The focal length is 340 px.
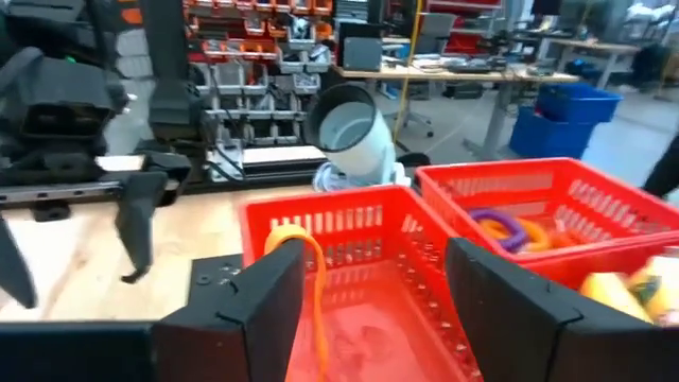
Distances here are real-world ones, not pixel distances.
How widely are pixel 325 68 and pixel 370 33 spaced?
32.7 cm

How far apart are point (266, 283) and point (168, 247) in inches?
17.46

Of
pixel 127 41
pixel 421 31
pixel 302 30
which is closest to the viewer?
pixel 302 30

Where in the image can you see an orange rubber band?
(318, 278)

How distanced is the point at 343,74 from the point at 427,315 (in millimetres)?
1974

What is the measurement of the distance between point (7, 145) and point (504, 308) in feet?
0.954

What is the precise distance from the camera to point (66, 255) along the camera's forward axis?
0.434 meters

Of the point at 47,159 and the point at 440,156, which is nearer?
the point at 47,159

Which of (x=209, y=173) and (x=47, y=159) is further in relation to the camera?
(x=209, y=173)

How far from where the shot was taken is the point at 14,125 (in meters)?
0.205

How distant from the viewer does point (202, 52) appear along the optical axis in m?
1.900

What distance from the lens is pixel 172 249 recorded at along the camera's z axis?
0.456 m

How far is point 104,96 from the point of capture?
0.222 meters

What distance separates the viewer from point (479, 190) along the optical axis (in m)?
0.282

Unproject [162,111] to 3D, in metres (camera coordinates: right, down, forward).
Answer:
(-0.263, -0.120, 0.505)

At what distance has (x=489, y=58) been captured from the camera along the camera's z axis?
2.630m

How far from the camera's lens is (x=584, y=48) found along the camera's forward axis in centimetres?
444.8

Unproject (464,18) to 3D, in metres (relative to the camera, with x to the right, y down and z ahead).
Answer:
(1.338, -1.895, 3.713)
